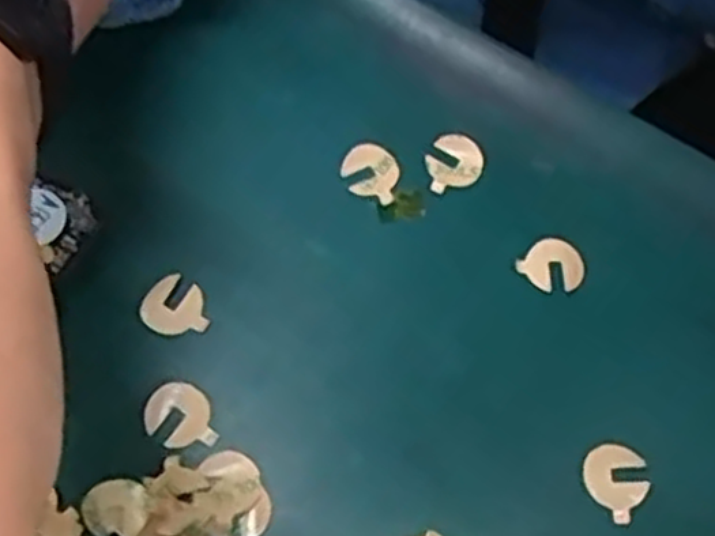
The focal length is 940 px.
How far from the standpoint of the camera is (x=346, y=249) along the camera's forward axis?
285 millimetres

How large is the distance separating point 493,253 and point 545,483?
7.0cm

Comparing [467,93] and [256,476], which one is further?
[467,93]

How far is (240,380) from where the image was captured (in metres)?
0.27

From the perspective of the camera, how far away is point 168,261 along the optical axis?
0.28 meters

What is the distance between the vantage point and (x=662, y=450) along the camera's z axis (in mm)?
263

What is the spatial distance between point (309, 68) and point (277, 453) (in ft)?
0.42

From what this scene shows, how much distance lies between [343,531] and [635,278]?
0.377 ft

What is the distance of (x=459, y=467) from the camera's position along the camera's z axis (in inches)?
10.24

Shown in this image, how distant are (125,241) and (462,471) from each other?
4.59 inches

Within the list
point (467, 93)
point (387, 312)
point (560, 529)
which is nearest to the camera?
point (560, 529)

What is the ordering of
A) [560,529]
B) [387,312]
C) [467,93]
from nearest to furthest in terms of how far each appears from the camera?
[560,529], [387,312], [467,93]

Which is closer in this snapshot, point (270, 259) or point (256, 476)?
point (256, 476)

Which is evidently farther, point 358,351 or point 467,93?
point 467,93

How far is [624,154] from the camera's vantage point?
0.994 ft

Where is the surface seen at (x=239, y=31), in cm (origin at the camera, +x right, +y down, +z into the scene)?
(-3.9, -7.8, 31.0)

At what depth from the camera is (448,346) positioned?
0.28 m

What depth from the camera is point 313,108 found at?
0.998ft

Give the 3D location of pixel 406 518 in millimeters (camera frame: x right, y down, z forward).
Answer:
(13, 67, 252)

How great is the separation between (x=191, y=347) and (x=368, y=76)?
0.11m

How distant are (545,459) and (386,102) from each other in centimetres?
12.3

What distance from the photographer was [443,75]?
1.018ft

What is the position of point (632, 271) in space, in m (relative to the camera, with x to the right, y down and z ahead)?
(0.083, 0.001, 0.285)
